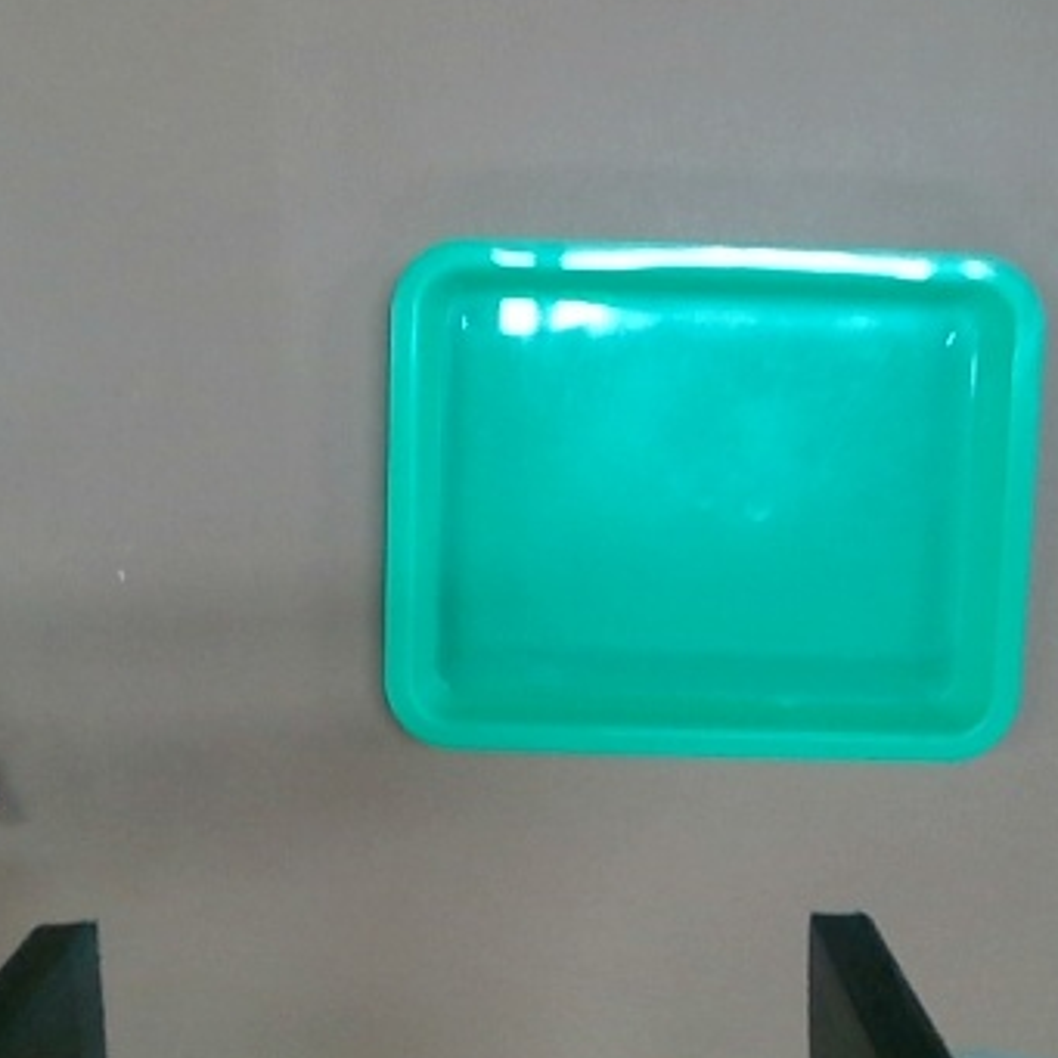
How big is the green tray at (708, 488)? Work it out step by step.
Physical size ~ 33.4 cm
Opposite edges: (387, 493), (1033, 509)
Size in the image = sqrt((1033 - 387)**2 + (509 - 493)**2) = 646 px
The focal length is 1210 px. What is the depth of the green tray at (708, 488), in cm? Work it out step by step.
Depth = focal length * physical size / size in the image = 1210 * 33.4 / 646 = 62.6 cm
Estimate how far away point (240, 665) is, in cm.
65.4
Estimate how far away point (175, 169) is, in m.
0.628
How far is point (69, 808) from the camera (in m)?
0.663
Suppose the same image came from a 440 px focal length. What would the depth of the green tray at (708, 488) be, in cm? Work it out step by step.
Depth = focal length * physical size / size in the image = 440 * 33.4 / 646 = 22.7 cm
